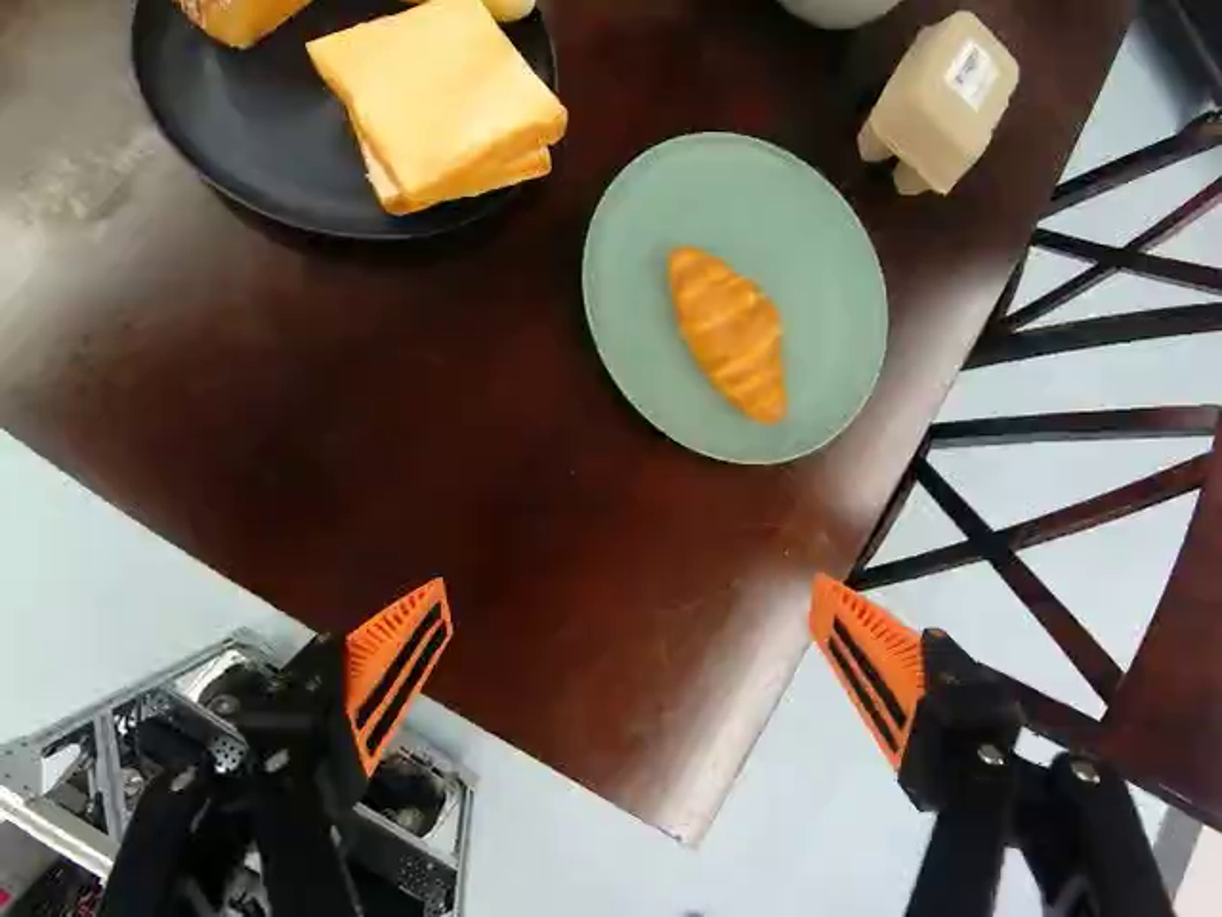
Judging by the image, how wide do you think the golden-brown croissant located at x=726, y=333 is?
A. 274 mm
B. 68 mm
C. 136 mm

B.

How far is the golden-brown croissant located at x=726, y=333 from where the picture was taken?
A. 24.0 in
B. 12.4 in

B.

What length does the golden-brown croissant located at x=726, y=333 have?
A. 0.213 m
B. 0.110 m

B.

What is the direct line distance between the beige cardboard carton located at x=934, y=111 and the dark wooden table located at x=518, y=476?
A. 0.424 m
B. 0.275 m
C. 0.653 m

A.

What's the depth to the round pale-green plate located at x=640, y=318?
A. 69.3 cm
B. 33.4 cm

B.

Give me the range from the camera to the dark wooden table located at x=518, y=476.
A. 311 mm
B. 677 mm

A.

